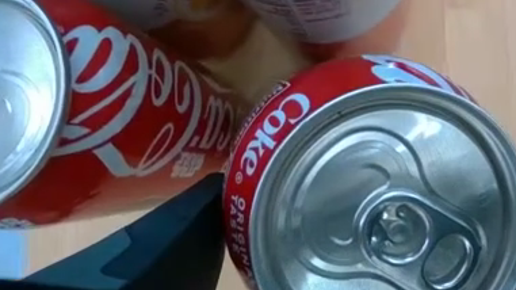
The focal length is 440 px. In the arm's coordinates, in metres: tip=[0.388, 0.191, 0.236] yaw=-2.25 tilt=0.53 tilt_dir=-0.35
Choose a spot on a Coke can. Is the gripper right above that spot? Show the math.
Coke can: at (381, 213)
Going straight down, the gripper lands at: (350, 192)
Offset right in the image: about 0.009 m
Offset up in the image: about -0.003 m
Image right, in the arm's axes = (cos(yaw), sin(yaw)) = (cos(-2.25), sin(-2.25)) = (-0.628, -0.778)
Image up, in the arm's axes = (-sin(yaw), cos(yaw)) = (0.778, -0.628)
Move = offset right * image right + offset up * image up = 0.009 * (-0.628, -0.778) + (-0.003) * (0.778, -0.628) = (-0.008, -0.005) m
New position = tip + move = (0.388, 0.191) + (-0.008, -0.005) = (0.380, 0.186) m
Distance to move = sqrt((-0.008)^2 + (-0.005)^2) = 0.009 m
Lined up (within 0.02 m)? 0.009 < 0.02, so yes
